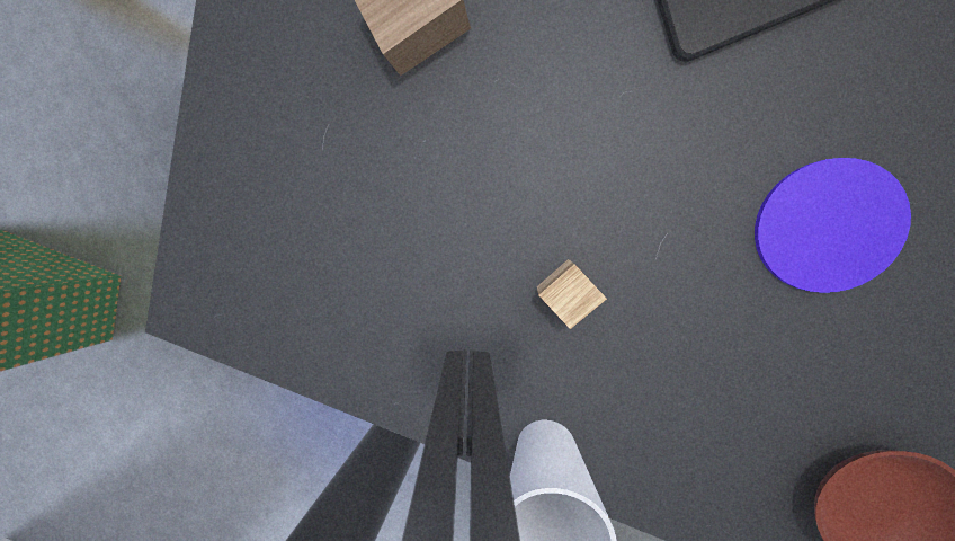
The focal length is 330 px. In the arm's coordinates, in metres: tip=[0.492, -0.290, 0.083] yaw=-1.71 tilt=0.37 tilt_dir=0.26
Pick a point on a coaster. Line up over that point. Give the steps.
Coaster: pixel (832, 224)
Spot straight below the gripper: (500, 279)
Gap right in the image ≈ 0.217 m
Gap up in the image ≈ 0.052 m
Image right, in the arm's axes = (cos(yaw), sin(yaw)) = (cos(-1.71), sin(-1.71)) = (-0.139, -0.990)
Image up, in the arm's axes = (-sin(yaw), cos(yaw)) = (0.990, -0.139)
Move = gap right * image right + gap up * image up = 0.217 * (-0.139, -0.990) + 0.052 * (0.990, -0.139) = (0.021, -0.222) m
Goal = tip + move = (0.492, -0.290) + (0.021, -0.222) = (0.513, -0.512) m
Length of the move = sqrt(0.021^2 + (-0.222)^2) = 0.223 m
Lined up before the move (within 0.02 m)? 0.223 >= 0.02, so no
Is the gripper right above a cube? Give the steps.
Cube: pixel (570, 293)
Spot straight below the gripper: (500, 279)
Gap right in the image ≈ 0.049 m
Gap up in the image ≈ -0.001 m
Image right, in the arm's axes = (cos(yaw), sin(yaw)) = (cos(-1.71), sin(-1.71)) = (-0.139, -0.990)
Image up, in the arm's axes = (-sin(yaw), cos(yaw)) = (0.990, -0.139)
Move = gap right * image right + gap up * image up = 0.049 * (-0.139, -0.990) + (-0.001) * (0.990, -0.139) = (-0.008, -0.048) m
Goal = tip + move = (0.492, -0.290) + (-0.008, -0.048) = (0.484, -0.338) m
Length of the move = sqrt((-0.008)^2 + (-0.048)^2) = 0.049 m
Lined up (within 0.02 m)? 0.049 >= 0.02, so no
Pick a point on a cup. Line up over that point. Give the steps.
Cup: pixel (559, 472)
Spot straight below the gripper: (500, 279)
Gap right in the image ≈ 0.046 m
Gap up in the image ≈ -0.105 m
Image right, in the arm's axes = (cos(yaw), sin(yaw)) = (cos(-1.71), sin(-1.71)) = (-0.139, -0.990)
Image up, in the arm's axes = (-sin(yaw), cos(yaw)) = (0.990, -0.139)
Move = gap right * image right + gap up * image up = 0.046 * (-0.139, -0.990) + (-0.105) * (0.990, -0.139) = (-0.110, -0.031) m
Goal = tip + move = (0.492, -0.290) + (-0.110, -0.031) = (0.382, -0.321) m
Length of the move = sqrt((-0.110)^2 + (-0.031)^2) = 0.114 m
Lined up before the move (within 0.02 m)? 0.114 >= 0.02, so no
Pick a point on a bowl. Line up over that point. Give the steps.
Bowl: pixel (886, 498)
Spot straight below the gripper: (500, 279)
Gap right in the image ≈ 0.284 m
Gap up in the image ≈ -0.140 m
Image right, in the arm's axes = (cos(yaw), sin(yaw)) = (cos(-1.71), sin(-1.71)) = (-0.139, -0.990)
Image up, in the arm's axes = (-sin(yaw), cos(yaw)) = (0.990, -0.139)
Move = gap right * image right + gap up * image up = 0.284 * (-0.139, -0.990) + (-0.140) * (0.990, -0.139) = (-0.178, -0.262) m
Goal = tip + move = (0.492, -0.290) + (-0.178, -0.262) = (0.314, -0.552) m
Length of the move = sqrt((-0.178)^2 + (-0.262)^2) = 0.317 m
Lined up before the move (within 0.02 m)? 0.317 >= 0.02, so no
